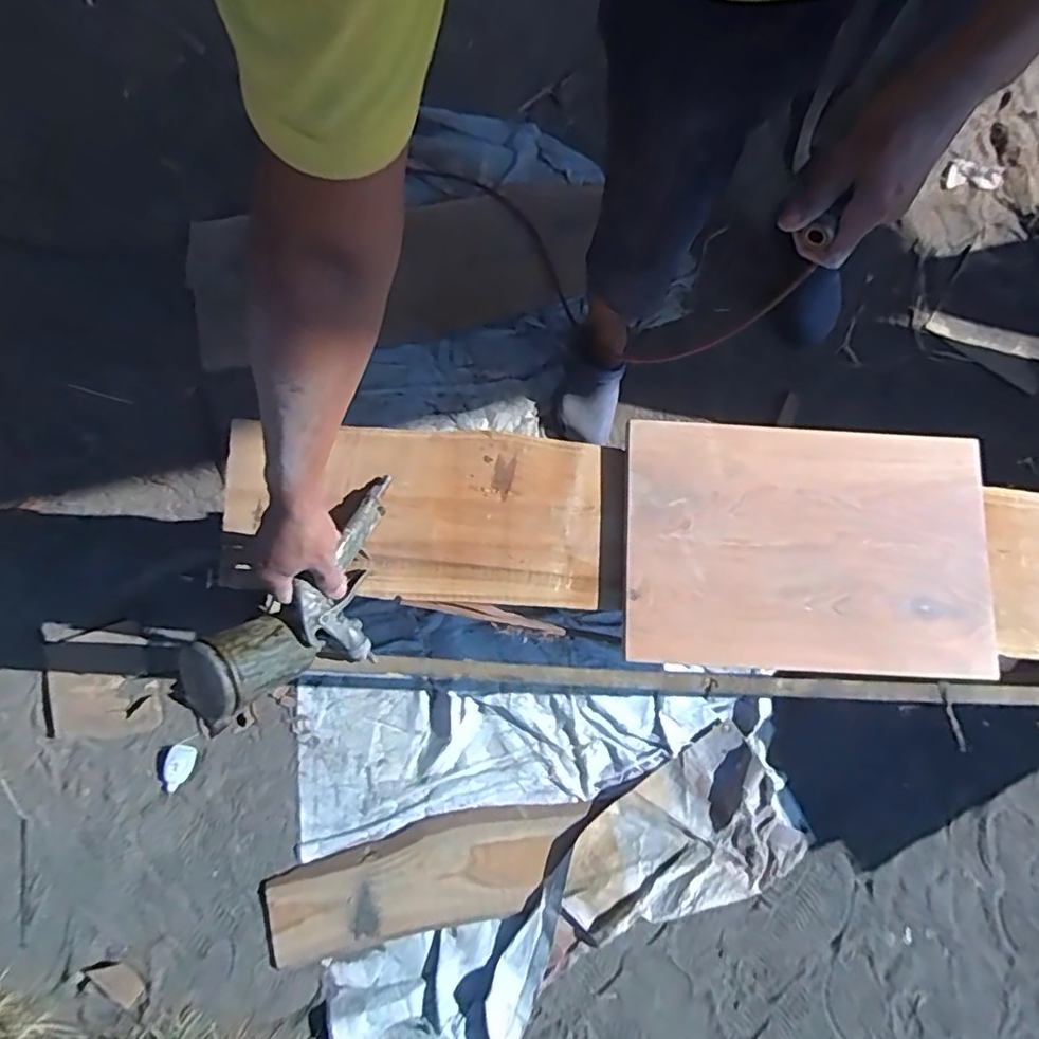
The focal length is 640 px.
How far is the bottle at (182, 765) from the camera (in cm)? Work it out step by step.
Endpoints: (184, 743), (169, 793)
Actual size ≈ 9.1 cm
Size in pixels = √((184 − 169)² + (793 − 743)²) = 52 px
Depth = focal length × actual size / size in pixels = 640 × 9.1 / 52 = 112.0 cm
